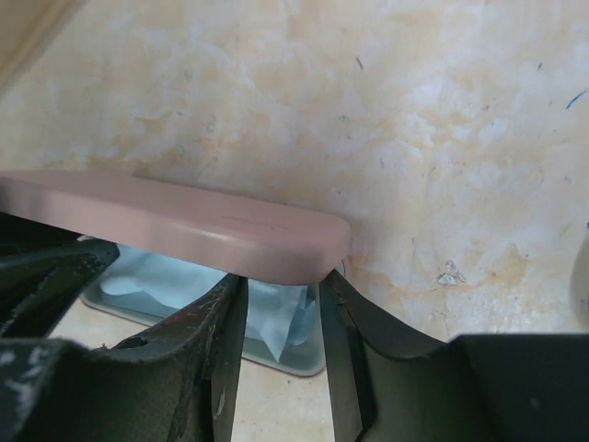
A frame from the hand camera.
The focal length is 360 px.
Input: Is pixel [497, 313] in front of pixel [112, 292], as seen from the camera? Return a boolean.
Output: true
Input: Is pixel [527, 218] in front of pixel [251, 236], as seen from the camera? Return a boolean.
Output: false
Input: Is pixel [123, 87] in front of pixel [345, 33], as seen from the camera? Return a boolean.
Output: false
Input: Now find how far pixel [123, 87] is from pixel [527, 218]. Report lengths in centimetres.
Output: 24.7
Input: depth from camera for pixel [269, 40]
Report lengths in centimetres.
Output: 20.7
